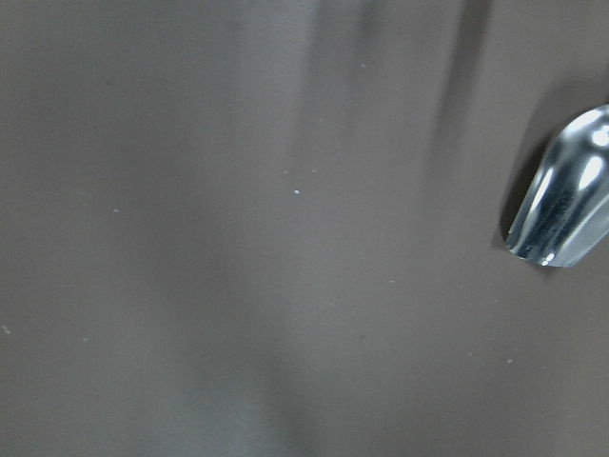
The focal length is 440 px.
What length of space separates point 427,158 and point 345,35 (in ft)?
0.407

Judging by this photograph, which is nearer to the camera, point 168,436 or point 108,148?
point 108,148

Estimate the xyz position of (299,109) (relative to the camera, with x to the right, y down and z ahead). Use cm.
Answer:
(-0.5, -9.8, 37.0)

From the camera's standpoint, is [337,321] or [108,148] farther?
[337,321]

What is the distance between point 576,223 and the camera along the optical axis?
37.7 centimetres

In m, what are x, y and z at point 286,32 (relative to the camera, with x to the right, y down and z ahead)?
(-0.015, -0.159, 0.360)

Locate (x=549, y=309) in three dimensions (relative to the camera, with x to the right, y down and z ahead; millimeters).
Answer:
(229, 78, 413)

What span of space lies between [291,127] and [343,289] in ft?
0.493

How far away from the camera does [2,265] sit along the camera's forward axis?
373 mm

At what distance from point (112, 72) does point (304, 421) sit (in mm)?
348

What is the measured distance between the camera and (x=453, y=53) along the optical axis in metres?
0.372

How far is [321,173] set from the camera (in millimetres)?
379

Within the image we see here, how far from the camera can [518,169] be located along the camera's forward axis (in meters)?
0.391

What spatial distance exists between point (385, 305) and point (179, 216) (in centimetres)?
20.0

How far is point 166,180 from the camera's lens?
372mm

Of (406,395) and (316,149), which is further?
(406,395)

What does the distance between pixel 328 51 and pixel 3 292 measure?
34.4cm

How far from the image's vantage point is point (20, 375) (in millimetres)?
386

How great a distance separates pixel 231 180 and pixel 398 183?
0.144m

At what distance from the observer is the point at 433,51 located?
370 mm

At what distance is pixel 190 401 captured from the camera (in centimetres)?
40.1
